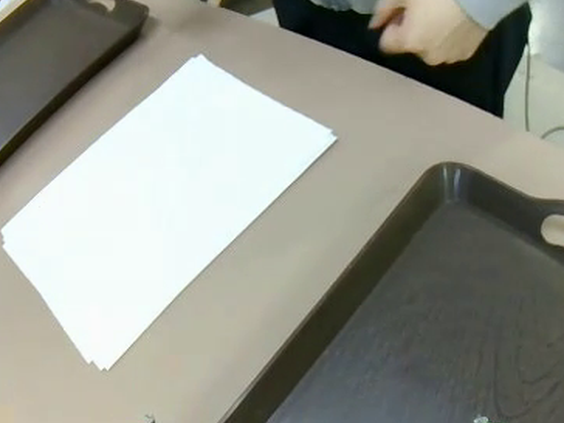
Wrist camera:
Q1. Please tell me the depth of the point at (x=313, y=330) as seen from the camera. Reply in plain English.
A1. It's 39.9 centimeters away.

Q2. From where this photo was taken, how far away is the point at (x=547, y=85)? Reply in plain English.
A2. That's 167.9 centimeters.

Q3. What's the depth to the point at (x=192, y=143)? Reply in plain English.
A3. Approximately 55.8 centimeters.

Q4. Distance of the point at (x=549, y=95) from the lens? Reply in plain English.
A4. I'd estimate 165.6 centimeters.

Q5. For the point at (x=231, y=47) and the point at (x=85, y=313), which is farther from the camera? Reply in plain English.
A5. The point at (x=231, y=47) lies farther out.

Q6. Compute the depth of the point at (x=110, y=106) in camera coordinates. Reply in plain English.
A6. 62.1 centimeters from the camera.

